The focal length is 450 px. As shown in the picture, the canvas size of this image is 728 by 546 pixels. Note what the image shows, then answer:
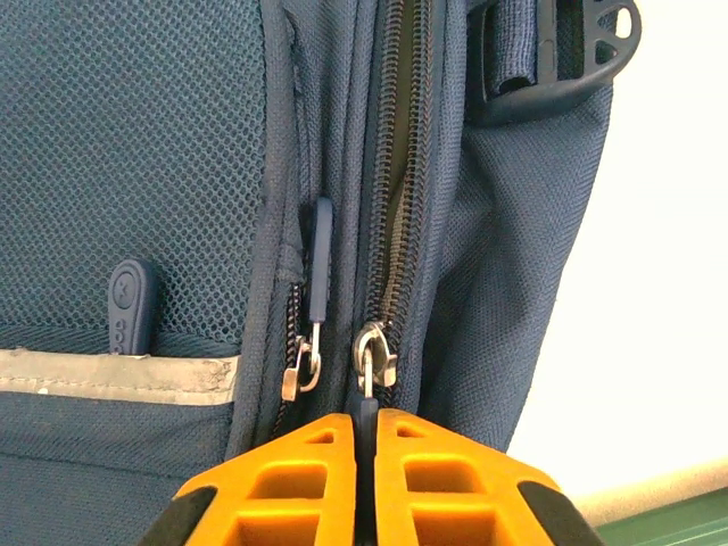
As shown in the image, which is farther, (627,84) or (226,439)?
(627,84)

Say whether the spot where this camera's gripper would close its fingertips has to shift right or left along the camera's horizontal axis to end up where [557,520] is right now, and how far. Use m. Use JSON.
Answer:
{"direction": "right", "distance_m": 0.024}

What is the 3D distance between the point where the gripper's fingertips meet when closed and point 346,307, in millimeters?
27

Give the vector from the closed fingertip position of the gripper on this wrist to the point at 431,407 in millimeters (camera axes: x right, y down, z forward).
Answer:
(18, 1, 18)

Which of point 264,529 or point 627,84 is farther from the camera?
point 627,84

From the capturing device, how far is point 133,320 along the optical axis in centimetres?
8.9

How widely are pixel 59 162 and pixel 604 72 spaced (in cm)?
12.5

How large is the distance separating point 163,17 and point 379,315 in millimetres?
83

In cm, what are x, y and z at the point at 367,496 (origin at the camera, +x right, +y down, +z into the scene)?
(0.2, 4.0, 7.9)

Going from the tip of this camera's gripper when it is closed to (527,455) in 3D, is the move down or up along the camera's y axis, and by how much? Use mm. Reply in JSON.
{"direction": "down", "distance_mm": 36}

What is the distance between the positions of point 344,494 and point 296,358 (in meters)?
0.04

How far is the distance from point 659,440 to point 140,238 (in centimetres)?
18.3

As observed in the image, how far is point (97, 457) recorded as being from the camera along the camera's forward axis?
0.10m

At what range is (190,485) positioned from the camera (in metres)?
0.06

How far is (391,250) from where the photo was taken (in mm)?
100

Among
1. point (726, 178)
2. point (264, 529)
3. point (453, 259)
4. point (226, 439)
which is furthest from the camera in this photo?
point (726, 178)

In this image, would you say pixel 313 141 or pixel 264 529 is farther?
pixel 313 141

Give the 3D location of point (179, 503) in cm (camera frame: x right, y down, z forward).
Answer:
(-2.4, 3.2, 5.9)

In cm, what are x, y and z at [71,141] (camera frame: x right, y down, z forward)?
(-6.6, -2.9, 10.0)

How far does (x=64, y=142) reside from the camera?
10.0 centimetres

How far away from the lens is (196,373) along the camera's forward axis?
0.291 feet

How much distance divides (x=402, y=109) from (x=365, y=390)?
6.2 cm

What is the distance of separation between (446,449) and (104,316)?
7.5 centimetres

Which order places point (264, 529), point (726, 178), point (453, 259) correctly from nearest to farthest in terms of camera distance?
point (264, 529), point (453, 259), point (726, 178)

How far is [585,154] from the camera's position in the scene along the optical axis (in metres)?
0.10

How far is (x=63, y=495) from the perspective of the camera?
10.5 cm

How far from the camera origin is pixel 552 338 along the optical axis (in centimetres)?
16.8
